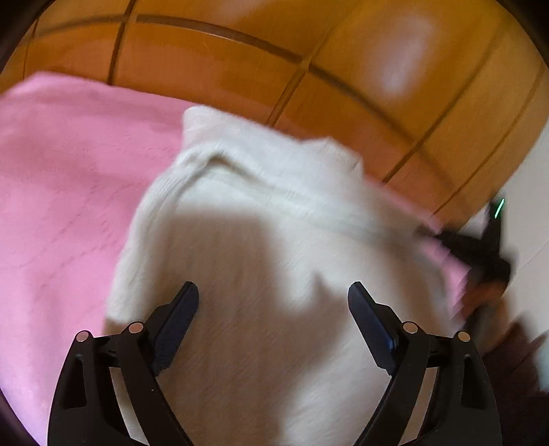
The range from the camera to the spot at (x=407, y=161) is 509 mm.
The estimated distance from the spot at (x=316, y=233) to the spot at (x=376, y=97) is 387 mm.
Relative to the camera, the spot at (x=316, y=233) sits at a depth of 203 mm.
